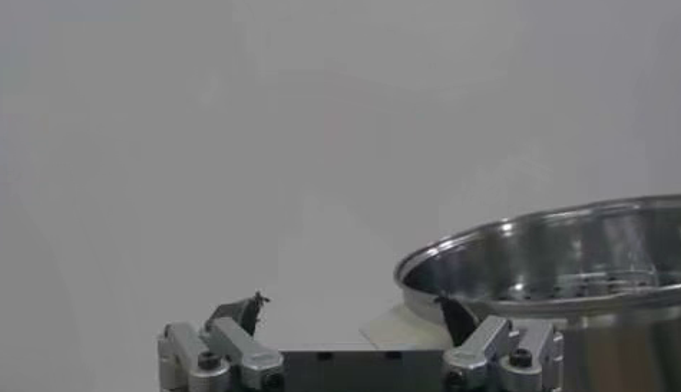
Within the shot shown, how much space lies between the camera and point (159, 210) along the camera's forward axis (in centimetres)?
66.8

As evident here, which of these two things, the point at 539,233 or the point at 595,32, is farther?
the point at 595,32

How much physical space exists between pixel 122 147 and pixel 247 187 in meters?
0.18

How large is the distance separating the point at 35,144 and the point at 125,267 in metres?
0.21

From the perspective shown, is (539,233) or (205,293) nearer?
(539,233)

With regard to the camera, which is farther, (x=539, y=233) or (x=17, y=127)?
(x=17, y=127)

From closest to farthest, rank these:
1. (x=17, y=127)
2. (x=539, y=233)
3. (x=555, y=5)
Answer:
(x=539, y=233) → (x=17, y=127) → (x=555, y=5)

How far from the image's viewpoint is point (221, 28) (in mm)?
655

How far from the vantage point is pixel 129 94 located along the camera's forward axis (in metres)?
0.65

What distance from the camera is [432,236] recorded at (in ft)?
2.36

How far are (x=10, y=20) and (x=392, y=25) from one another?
20.65 inches

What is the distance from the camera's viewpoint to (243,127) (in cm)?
67.2

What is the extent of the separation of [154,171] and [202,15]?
229 mm

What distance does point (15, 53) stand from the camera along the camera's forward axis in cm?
62.3

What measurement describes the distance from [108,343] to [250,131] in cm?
37.3

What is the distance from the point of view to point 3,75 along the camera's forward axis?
624mm

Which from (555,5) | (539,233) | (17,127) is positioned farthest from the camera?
(555,5)

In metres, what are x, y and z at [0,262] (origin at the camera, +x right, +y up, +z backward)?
(-0.481, -0.093, -0.646)

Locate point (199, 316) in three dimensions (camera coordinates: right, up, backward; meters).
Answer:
(-0.209, -0.178, -0.692)

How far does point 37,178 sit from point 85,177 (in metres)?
0.06

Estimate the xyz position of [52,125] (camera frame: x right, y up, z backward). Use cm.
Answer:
(-40.1, 9.7, -63.8)

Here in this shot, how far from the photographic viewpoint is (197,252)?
0.68 metres

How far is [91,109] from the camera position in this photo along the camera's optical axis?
643mm
